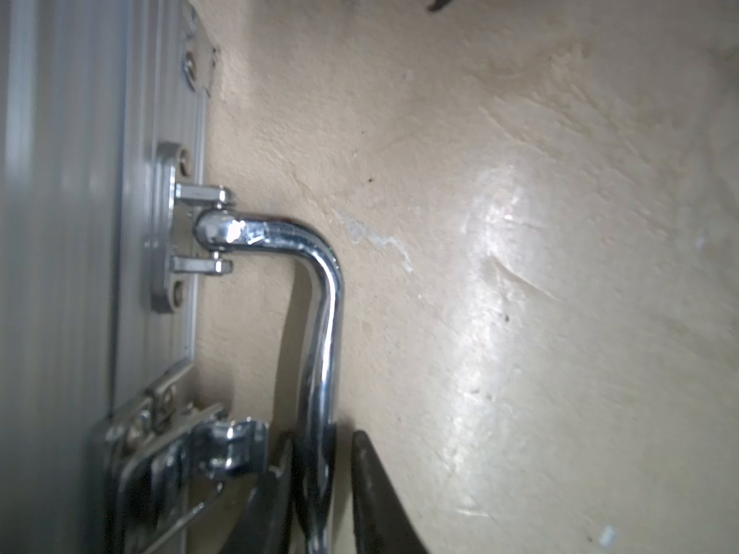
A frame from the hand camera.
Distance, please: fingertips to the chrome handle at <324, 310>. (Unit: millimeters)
approximately 43 millimeters
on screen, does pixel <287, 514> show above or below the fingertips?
below
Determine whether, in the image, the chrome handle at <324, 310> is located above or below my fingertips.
above
